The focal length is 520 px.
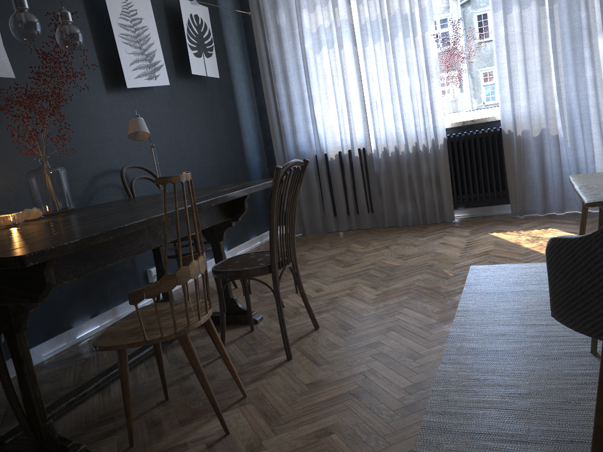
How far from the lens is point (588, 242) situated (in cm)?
112

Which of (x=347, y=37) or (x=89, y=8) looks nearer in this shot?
(x=89, y=8)

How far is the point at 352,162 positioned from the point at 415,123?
674 mm

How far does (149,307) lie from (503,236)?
8.82 feet

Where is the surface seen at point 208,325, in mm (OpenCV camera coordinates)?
(-333, 324, 1862)

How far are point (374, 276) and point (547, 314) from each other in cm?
117

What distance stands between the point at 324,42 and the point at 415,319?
307 cm

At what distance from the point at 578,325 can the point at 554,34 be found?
3421 millimetres

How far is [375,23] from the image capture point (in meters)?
4.37

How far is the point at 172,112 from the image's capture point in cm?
392

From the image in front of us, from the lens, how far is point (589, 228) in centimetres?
355

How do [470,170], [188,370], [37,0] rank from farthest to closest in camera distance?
[470,170], [37,0], [188,370]

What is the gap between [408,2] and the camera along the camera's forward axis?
425cm

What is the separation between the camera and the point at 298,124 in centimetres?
489

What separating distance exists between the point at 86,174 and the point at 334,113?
2.39m

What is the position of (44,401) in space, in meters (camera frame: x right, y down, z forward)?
(-1.08, 0.70, 2.19)

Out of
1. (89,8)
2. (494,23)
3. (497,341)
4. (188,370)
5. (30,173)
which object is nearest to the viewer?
(497,341)

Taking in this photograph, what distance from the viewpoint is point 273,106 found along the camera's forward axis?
16.1 ft

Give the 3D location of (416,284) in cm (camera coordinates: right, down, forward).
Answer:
(64, 28, 294)

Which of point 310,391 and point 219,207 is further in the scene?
point 219,207

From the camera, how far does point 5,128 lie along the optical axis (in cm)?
264

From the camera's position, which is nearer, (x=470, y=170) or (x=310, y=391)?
(x=310, y=391)

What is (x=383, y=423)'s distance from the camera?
1609 millimetres
